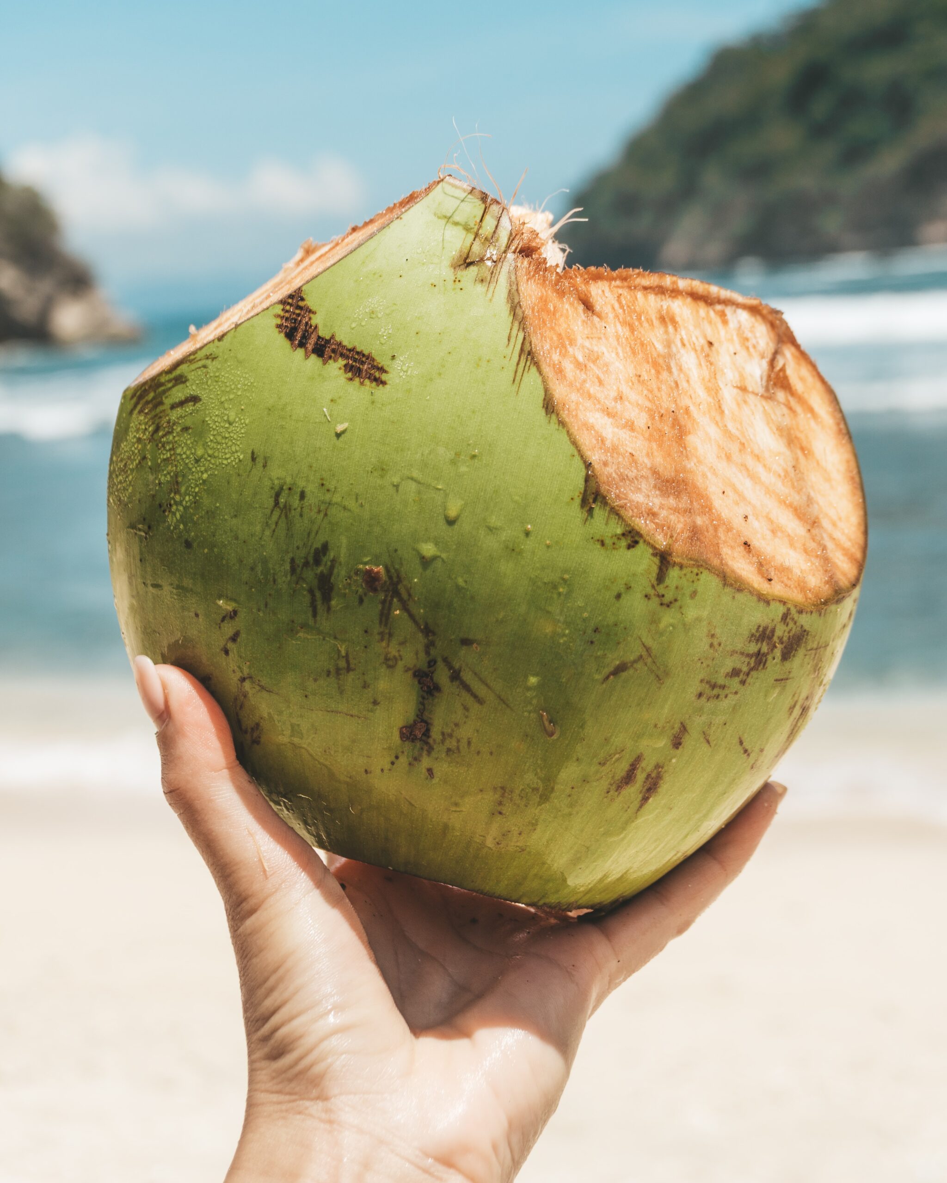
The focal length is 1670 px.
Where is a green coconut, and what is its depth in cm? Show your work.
Location: (494, 550)
Edge pixels: (121, 420), (831, 668)
Span in the image = √((831 − 121)² + (668 − 420)²) = 752 px
Real span ≈ 17.5 cm
Depth = focal length × real span ÷ span in the image = 1670 × 17.5 ÷ 752 = 38.9 cm
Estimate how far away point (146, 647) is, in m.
0.425
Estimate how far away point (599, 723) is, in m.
0.385
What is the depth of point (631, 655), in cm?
38.1
